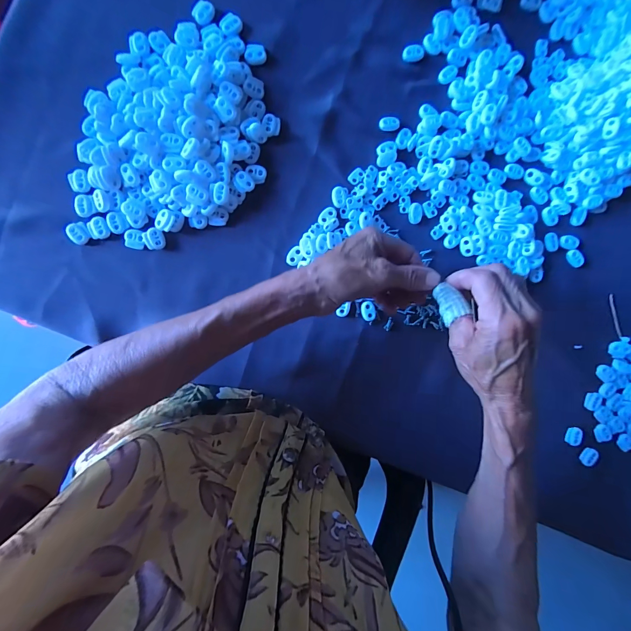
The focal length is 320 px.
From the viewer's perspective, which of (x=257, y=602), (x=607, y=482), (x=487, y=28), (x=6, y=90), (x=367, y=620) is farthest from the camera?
(x=607, y=482)

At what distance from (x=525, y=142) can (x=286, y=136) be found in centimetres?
26.2

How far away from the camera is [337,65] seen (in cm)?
34.6

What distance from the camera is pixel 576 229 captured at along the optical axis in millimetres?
381

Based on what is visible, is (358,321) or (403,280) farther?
(358,321)

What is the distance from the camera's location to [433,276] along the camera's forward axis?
274 mm

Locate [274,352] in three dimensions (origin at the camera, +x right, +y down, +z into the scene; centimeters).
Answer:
(-4.6, 4.1, 35.9)

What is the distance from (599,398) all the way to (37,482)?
21.55 inches

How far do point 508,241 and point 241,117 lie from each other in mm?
317

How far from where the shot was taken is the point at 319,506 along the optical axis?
0.925ft

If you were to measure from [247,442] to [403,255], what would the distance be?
21.4cm

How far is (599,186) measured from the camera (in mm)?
365

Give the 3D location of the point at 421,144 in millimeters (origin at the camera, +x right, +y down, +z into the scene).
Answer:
(116, -188, 354)

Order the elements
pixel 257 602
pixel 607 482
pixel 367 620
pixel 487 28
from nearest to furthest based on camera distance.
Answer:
pixel 257 602, pixel 367 620, pixel 487 28, pixel 607 482

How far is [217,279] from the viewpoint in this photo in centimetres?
35.2

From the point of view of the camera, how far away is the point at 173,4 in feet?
1.06

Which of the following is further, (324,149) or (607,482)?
(607,482)

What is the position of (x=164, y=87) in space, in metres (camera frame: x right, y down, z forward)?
(-0.145, -0.220, 0.312)

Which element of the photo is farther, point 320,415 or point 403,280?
point 320,415

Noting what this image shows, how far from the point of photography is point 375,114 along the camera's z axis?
351 mm

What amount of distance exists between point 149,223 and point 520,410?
38.0 cm

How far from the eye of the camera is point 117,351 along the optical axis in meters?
0.24

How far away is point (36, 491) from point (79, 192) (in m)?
0.28
